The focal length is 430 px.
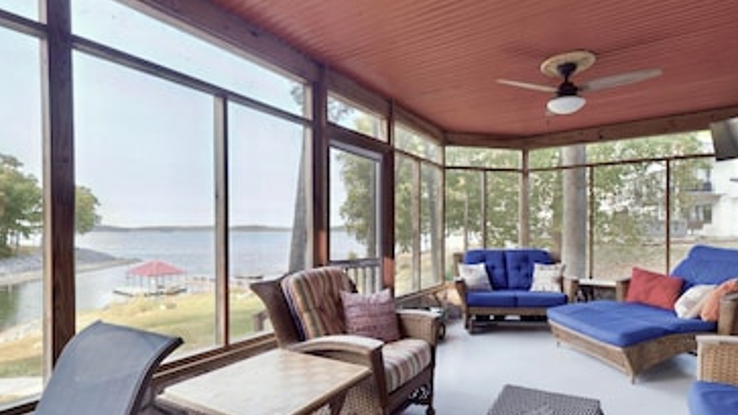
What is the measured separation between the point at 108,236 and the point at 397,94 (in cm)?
295

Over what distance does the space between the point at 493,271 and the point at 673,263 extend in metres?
2.14

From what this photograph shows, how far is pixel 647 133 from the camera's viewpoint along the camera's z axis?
492 cm

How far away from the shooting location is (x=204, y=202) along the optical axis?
2.74 metres

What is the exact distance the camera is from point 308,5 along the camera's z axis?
272cm

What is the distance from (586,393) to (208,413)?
8.39 ft

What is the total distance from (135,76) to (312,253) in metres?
1.71

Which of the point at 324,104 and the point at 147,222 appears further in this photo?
the point at 324,104

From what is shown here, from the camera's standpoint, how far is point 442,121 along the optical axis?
17.3 feet

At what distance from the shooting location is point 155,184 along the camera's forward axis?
249 centimetres

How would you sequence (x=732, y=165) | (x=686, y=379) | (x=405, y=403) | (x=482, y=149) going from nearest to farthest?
(x=405, y=403) → (x=686, y=379) → (x=732, y=165) → (x=482, y=149)

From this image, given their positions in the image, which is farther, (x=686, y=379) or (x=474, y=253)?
(x=474, y=253)

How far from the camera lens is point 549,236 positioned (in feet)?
18.8

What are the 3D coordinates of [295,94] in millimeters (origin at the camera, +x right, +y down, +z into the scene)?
(-537, -860, 3485)

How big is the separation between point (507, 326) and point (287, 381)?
3653mm

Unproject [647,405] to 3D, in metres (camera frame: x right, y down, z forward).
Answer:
(1.86, 1.32, 2.59)

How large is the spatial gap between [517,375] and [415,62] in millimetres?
2645

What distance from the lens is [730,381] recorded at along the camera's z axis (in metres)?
1.87

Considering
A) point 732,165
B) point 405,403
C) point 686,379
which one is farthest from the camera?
point 732,165

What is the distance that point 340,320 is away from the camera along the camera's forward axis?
2729 millimetres

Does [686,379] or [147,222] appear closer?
[147,222]

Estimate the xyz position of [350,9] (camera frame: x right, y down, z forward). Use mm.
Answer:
(-85, -1202, 2750)

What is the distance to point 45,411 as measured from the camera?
131 cm
